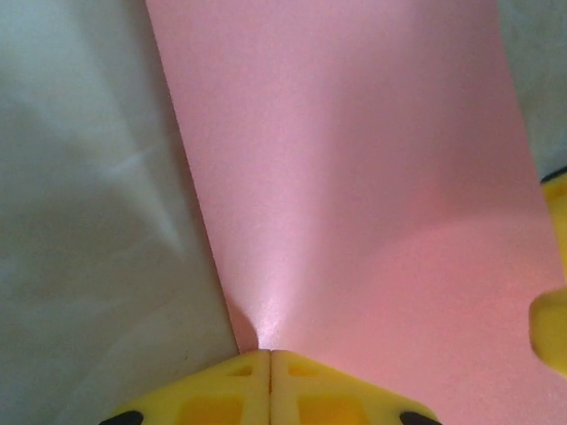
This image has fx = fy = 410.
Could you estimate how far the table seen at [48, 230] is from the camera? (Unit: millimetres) Approximately 63 mm.
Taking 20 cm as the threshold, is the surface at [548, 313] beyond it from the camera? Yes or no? No
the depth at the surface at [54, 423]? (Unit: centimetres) Somewhere near 6.9 cm.
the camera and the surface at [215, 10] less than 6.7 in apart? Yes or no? Yes
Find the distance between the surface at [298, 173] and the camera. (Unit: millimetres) Close to 87 mm.
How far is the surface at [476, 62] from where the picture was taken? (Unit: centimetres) About 11.1 cm.
